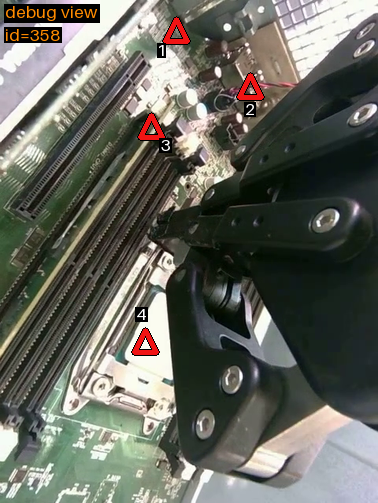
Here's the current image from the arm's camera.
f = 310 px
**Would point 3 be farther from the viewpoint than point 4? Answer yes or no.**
no

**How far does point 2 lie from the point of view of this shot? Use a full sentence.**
The scene depth at point 2 is 166 mm.

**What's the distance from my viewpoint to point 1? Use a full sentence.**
Point 1 has a depth from the camera of 162 mm.

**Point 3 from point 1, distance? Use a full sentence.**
As the crow flies, point 3 to point 1 is 66 mm.

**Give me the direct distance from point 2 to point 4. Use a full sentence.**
The actual distance between point 2 and point 4 is close to 146 mm.

